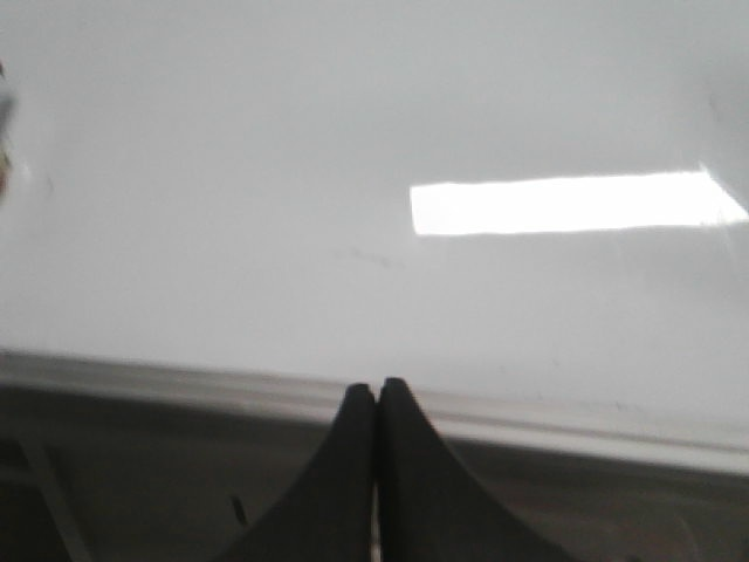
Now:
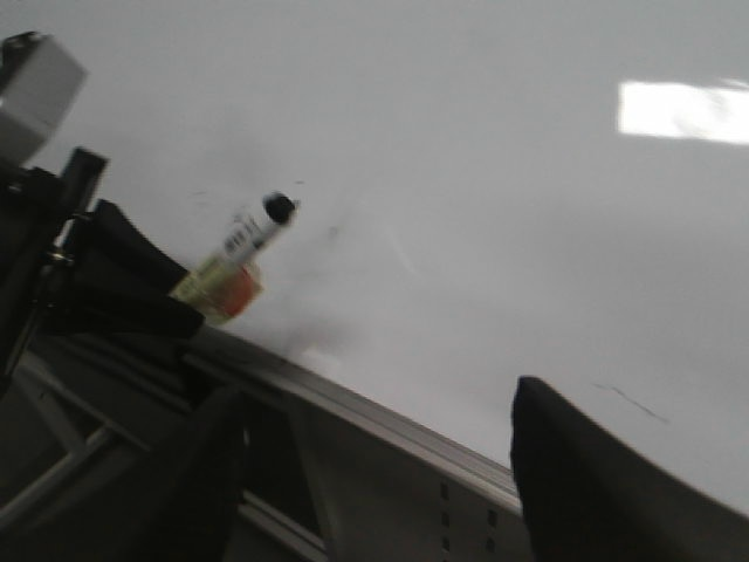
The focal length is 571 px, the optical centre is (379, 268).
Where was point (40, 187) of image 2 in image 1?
moved
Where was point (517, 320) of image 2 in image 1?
[260, 214]
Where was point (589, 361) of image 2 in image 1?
[332, 232]
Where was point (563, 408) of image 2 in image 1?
on the gripper
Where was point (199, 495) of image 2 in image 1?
on the gripper
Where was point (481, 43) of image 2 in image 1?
out of view
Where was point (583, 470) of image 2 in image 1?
on the gripper
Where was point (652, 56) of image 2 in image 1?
out of view
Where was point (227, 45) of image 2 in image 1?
out of view
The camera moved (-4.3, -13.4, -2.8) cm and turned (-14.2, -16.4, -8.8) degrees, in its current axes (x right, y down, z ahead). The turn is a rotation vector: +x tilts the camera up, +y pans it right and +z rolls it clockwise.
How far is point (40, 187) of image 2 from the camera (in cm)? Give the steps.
In image 1: it moved, so can't triangulate
Estimated depth ≈ 26.2 cm
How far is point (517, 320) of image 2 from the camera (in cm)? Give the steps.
In image 1: (260, 214)
Lens distortion: small
Without the rotation = (260, 214) rotated by (14.2, 16.4, 8.8) degrees = (445, 60)
Parallax in y = 60 − 320 = -260 px
Pixels from centre = 60 − 268 = -208 px
Depth = (focal length × move down − pixels from centre × move ahead) / parallax = (571 × (-13.4) − (-208) × (-2.8)) / (-260) = (-7651.4 − 582.4) / (-260) = -8233.8 / (-260) = 31.7 cm
